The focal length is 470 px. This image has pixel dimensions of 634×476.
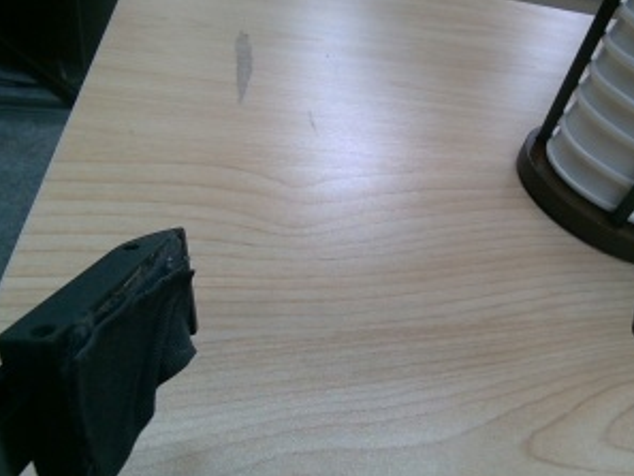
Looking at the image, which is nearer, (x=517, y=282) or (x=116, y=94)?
(x=517, y=282)

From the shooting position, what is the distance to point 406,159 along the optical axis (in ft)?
0.751

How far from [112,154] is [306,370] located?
12.3cm

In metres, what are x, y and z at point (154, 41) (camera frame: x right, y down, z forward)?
(-0.092, -0.113, 0.278)

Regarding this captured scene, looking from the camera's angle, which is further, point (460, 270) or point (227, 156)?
point (227, 156)

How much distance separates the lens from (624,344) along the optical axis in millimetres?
160

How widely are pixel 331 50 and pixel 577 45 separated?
0.903 feet

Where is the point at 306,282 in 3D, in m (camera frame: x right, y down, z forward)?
(-0.003, 0.015, 0.162)

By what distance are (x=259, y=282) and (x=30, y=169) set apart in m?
1.203

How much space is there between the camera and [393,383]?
0.138 meters

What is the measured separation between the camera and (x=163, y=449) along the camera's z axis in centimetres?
11.7

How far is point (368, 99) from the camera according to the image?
269 millimetres

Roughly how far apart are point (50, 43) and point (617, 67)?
1.434 meters

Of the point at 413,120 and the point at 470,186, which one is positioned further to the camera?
the point at 413,120

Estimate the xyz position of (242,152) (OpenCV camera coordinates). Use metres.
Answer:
(-0.033, -0.038, 0.211)

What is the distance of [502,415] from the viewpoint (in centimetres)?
13.4

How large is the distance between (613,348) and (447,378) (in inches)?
2.75

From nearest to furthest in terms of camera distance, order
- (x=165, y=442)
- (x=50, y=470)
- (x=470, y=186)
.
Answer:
(x=50, y=470)
(x=165, y=442)
(x=470, y=186)

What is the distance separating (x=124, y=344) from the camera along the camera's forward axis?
7.2 cm

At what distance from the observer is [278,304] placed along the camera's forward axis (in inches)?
6.04

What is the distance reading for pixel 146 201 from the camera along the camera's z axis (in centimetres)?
18.0

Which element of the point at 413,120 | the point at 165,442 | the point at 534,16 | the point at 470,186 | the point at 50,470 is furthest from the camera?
the point at 534,16

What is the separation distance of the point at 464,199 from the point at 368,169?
4.7 cm
